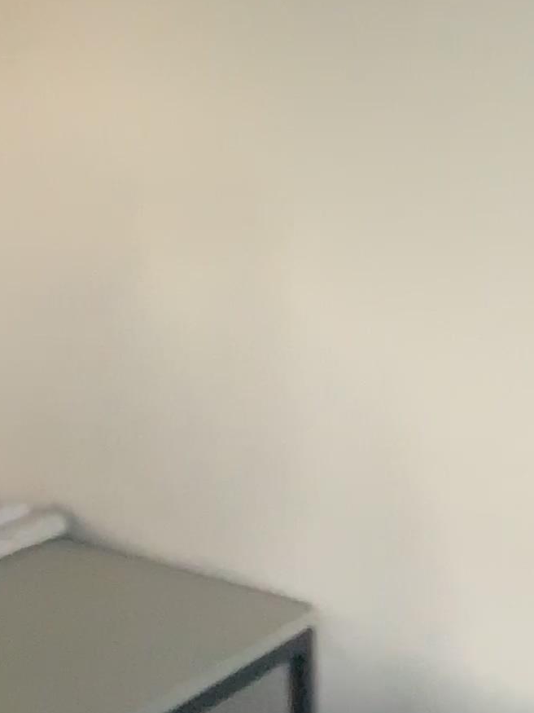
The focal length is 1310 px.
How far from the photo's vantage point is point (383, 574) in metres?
2.10

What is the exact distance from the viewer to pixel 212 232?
219 centimetres

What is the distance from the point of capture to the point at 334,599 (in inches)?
85.4

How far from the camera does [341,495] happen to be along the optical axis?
2121 mm

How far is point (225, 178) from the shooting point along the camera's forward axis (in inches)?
84.6

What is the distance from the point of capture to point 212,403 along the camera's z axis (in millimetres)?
2256

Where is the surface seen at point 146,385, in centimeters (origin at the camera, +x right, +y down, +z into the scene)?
(-22, 5, 234)

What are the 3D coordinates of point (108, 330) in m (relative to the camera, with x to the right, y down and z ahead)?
(-0.29, -0.05, 2.37)

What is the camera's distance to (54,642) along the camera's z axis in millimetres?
2047

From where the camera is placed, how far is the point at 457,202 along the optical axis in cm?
190

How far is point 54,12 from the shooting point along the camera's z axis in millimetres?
2306
